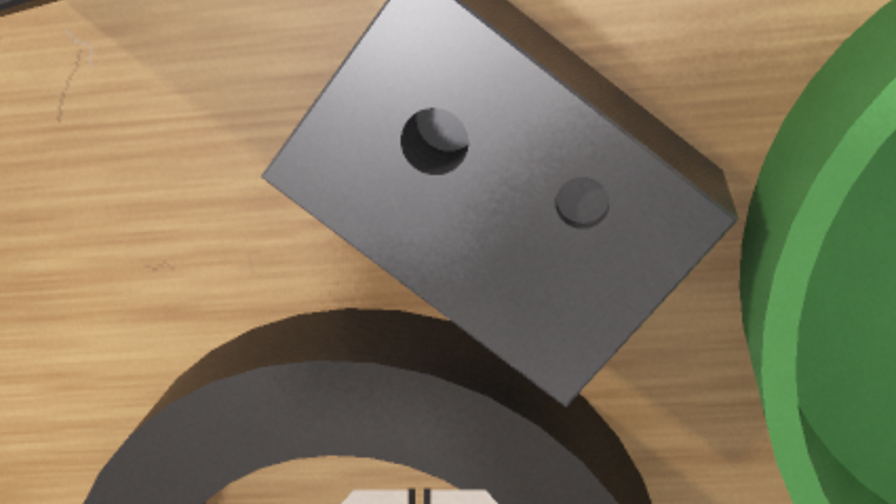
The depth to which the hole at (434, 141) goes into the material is 1.5 cm.
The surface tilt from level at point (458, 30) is 0°.
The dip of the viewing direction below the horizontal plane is 70°.
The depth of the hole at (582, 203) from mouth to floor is 0.3 cm.
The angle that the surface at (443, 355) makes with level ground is 90°.
